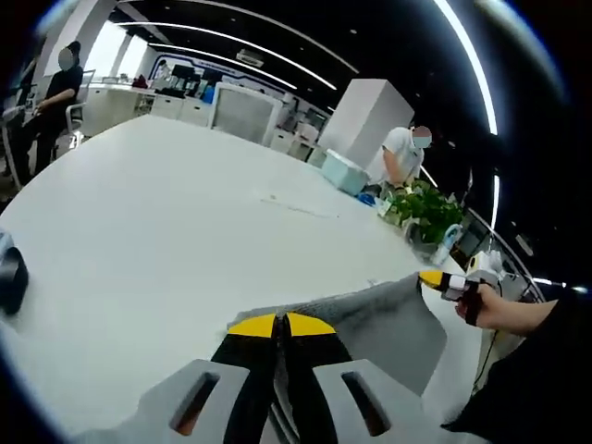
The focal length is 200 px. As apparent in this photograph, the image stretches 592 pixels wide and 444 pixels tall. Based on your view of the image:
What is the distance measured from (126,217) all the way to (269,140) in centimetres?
99.5

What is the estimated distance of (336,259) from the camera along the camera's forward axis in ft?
1.095

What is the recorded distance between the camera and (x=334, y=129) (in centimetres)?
349.2

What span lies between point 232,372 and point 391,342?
23.8cm

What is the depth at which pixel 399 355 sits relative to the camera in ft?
0.587

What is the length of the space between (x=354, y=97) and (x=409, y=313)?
407.3 cm

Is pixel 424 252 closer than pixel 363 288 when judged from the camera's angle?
No

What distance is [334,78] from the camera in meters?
3.785

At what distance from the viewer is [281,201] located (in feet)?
1.430

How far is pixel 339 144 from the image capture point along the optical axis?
329.3 cm

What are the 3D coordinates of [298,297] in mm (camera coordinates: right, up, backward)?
(12, -84, -219)

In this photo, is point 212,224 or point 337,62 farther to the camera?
point 337,62

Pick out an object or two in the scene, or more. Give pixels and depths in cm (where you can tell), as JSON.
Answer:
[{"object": "potted plant", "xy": [430, 208], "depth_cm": 66.8}, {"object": "white table", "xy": [166, 223], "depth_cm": 21.1}, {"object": "teal box", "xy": [343, 171], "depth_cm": 83.2}, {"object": "grey towel", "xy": [388, 314]}, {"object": "person", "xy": [402, 153], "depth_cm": 138.2}]

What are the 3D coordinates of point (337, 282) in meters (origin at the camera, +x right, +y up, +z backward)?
(0.073, -0.085, -0.277)

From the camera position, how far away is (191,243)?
208 mm

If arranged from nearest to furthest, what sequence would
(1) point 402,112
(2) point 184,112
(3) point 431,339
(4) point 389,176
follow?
1. (3) point 431,339
2. (4) point 389,176
3. (2) point 184,112
4. (1) point 402,112

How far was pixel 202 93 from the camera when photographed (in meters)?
3.898

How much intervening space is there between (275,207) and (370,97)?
11.881 ft
